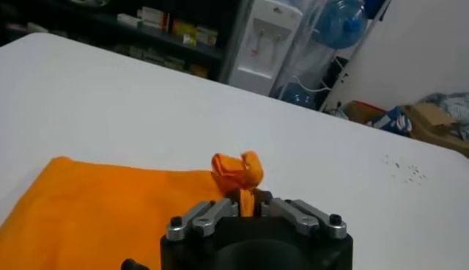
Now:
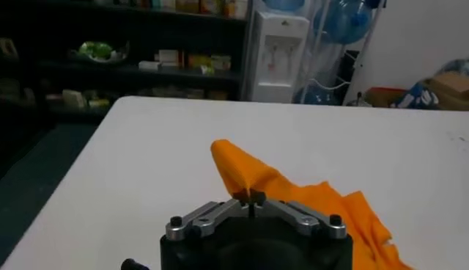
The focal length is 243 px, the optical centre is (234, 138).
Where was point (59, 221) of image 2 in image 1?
out of view
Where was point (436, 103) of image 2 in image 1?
[409, 130]
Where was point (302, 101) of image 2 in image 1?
[280, 97]
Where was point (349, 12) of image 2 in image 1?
[345, 16]
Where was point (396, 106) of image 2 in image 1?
[372, 124]
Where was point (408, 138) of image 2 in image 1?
[342, 151]
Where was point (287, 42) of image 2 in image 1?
[276, 31]
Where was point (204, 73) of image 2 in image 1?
[185, 42]
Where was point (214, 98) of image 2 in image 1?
[193, 72]
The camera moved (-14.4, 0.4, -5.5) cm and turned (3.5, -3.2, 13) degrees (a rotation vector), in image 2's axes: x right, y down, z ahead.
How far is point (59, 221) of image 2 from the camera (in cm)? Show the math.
Match in image 1: out of view, so can't triangulate
Depth ≈ 31.4 cm
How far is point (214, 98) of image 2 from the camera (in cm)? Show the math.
Match in image 1: (193, 72)
Lens distortion: small
Without the rotation = (193, 72) rotated by (-3.5, 3.2, -13) degrees = (195, 97)
Disparity in x = 195 − 214 = -19 px
Pixels from centre = 195 − 234 = -39 px
Depth = (focal length × move right − pixels from centre × move ahead) / disparity = (243 × (-14.4) − (-39) × (-5.5)) / (-19) = (-3499.2 − 214.5) / (-19) = -3713.7 / (-19) = 195.5 cm
